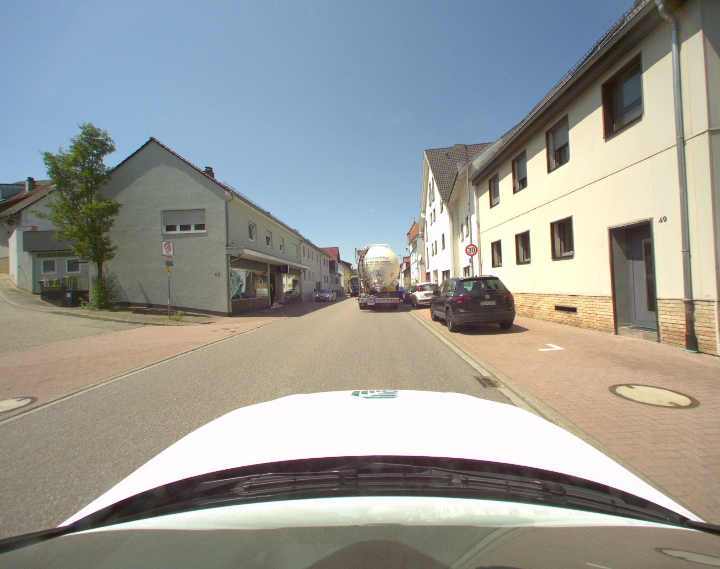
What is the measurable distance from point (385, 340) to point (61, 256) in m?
22.3

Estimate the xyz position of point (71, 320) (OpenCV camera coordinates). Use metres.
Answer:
(-10.98, 1.34, 11.44)

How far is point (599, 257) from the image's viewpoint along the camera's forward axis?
6.93 m

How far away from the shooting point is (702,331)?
15.9ft

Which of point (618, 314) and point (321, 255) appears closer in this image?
point (618, 314)

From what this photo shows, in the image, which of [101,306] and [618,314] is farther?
[101,306]

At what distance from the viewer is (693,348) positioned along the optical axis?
495 centimetres

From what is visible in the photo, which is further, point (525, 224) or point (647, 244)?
point (525, 224)

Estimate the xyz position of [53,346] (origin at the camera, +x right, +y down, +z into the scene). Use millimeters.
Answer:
(-8183, 1641, 8044)

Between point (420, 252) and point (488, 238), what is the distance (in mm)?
24645

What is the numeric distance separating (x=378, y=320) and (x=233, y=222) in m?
10.5

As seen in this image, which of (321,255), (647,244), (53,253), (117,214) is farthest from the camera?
(321,255)

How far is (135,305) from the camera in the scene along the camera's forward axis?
52.2ft

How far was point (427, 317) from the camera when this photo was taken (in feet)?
40.6

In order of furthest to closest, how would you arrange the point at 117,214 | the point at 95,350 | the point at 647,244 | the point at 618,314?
the point at 117,214 > the point at 95,350 > the point at 618,314 > the point at 647,244

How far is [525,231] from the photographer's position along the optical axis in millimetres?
10109

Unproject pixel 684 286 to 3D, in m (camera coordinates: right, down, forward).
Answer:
(5.89, 0.04, 4.96)

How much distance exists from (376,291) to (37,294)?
2107cm

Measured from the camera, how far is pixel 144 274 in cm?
1589

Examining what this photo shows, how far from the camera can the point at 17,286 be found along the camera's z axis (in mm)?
19159

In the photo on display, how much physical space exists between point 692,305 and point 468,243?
38.2 ft

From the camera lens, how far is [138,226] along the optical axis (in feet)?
52.3

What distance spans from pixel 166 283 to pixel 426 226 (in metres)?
23.2
